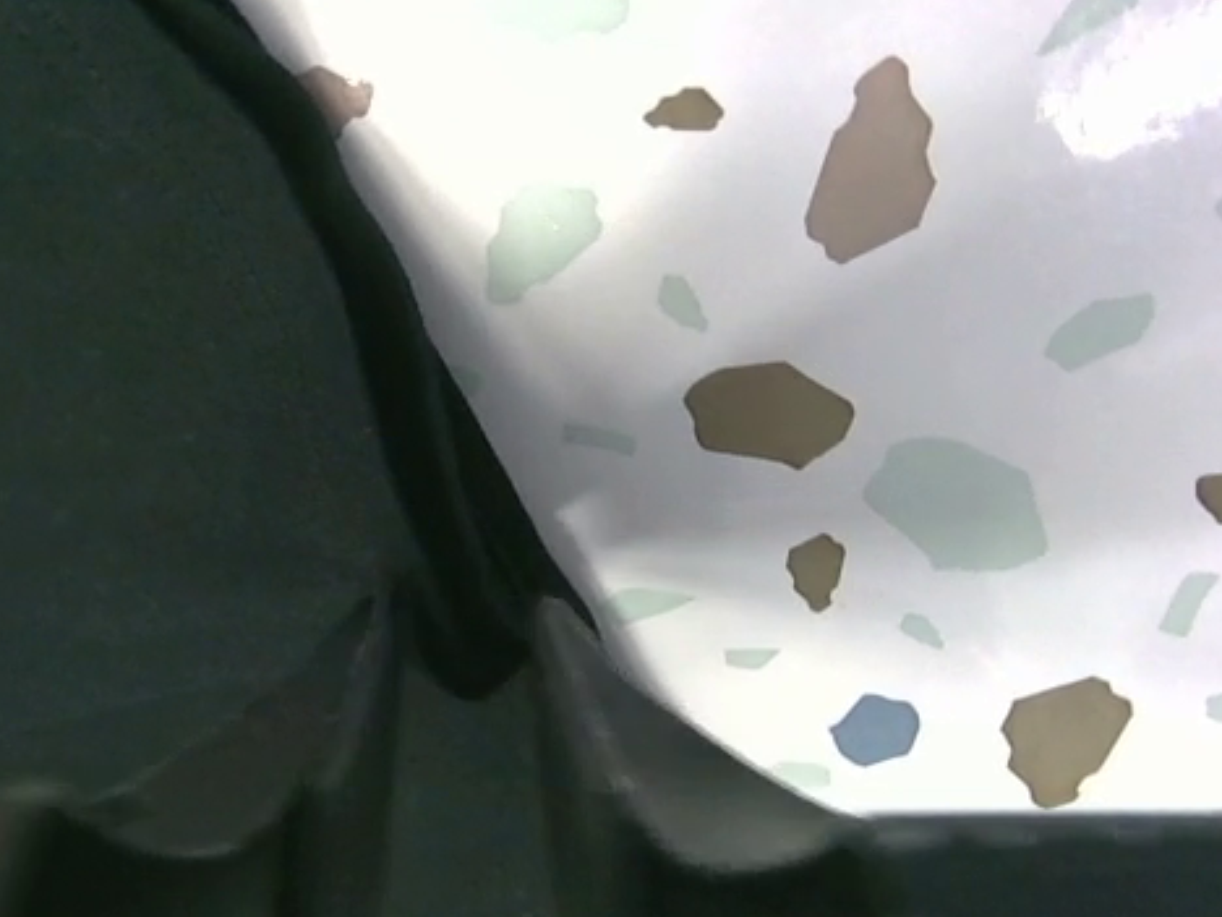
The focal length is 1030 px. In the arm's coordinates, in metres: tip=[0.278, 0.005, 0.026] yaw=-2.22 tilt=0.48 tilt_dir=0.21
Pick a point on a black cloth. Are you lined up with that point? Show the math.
Black cloth: pixel (22, 445)
Where the gripper would land: (474, 591)
Offset right in the picture: about -0.089 m
Offset up in the picture: about 0.004 m
Picture right, in the arm's axes = (cos(yaw), sin(yaw)) = (cos(-2.22), sin(-2.22)) = (-0.605, -0.797)
Picture up, in the arm's axes = (-sin(yaw), cos(yaw)) = (0.797, -0.605)
Move = offset right * picture right + offset up * picture up = -0.089 * (-0.605, -0.797) + 0.004 * (0.797, -0.605) = (0.057, 0.069) m
New position = tip + move = (0.278, 0.005) + (0.057, 0.069) = (0.335, 0.074) m
Length of the move = sqrt(0.057^2 + 0.069^2) = 0.089 m
Lined up (within 0.02 m)? 0.089 >= 0.02, so no
